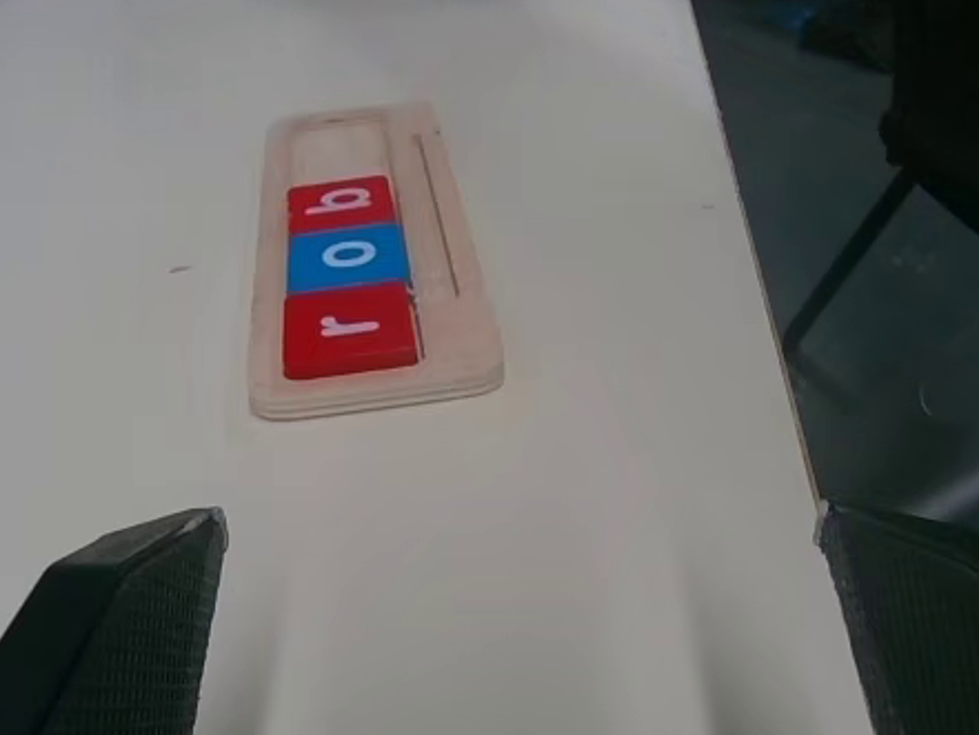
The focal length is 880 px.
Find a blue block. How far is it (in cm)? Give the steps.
Position in the image: (369, 252)
Edges: (290, 264), (405, 251)
Apparent size = sqrt((405 - 290)^2 + (264 - 251)^2) = 116 px
Real size: about 3.2 cm
Distance from the camera = focal length * real size / apparent size = 880 * 3.2 / 116 = 24.3 cm
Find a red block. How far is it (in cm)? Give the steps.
Position in the image: (345, 329)
Edges: (282, 339), (415, 322)
Apparent size = sqrt((415 - 282)^2 + (339 - 322)^2) = 134 px
Real size: about 3.3 cm
Distance from the camera = focal length * real size / apparent size = 880 * 3.3 / 134 = 21.7 cm
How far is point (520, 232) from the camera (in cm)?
25.9
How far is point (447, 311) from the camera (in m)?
0.229
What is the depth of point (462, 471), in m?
0.192
